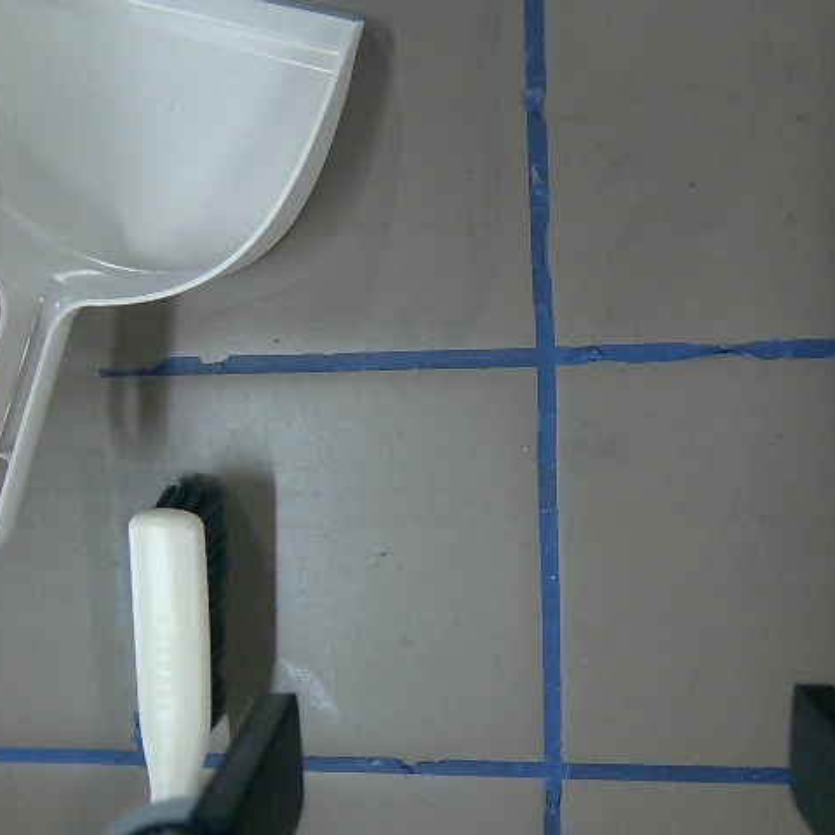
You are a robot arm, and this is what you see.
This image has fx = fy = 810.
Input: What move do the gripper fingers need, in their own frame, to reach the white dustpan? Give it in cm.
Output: 20.4 cm left, 17.0 cm up and 29.2 cm forward to get there.
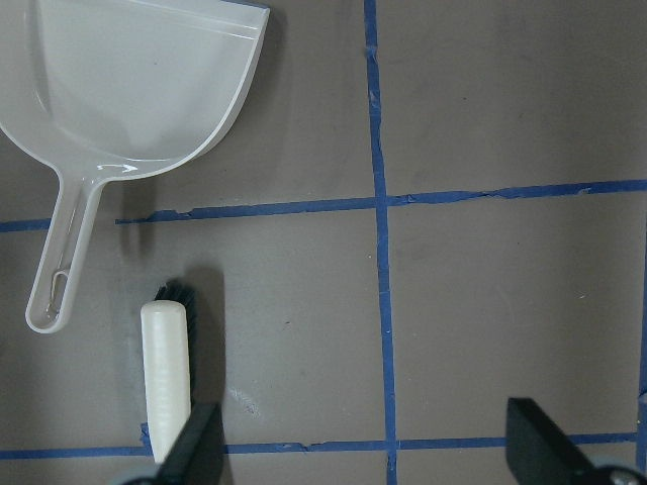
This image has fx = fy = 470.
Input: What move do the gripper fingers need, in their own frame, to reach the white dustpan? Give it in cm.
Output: 19.8 cm left, 16.5 cm up and 28.3 cm forward to get there.
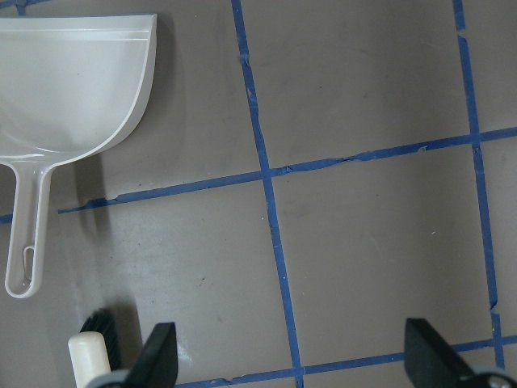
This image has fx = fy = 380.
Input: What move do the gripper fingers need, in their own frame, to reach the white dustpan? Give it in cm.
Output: 22.2 cm left, 16.3 cm up and 28.6 cm forward to get there.
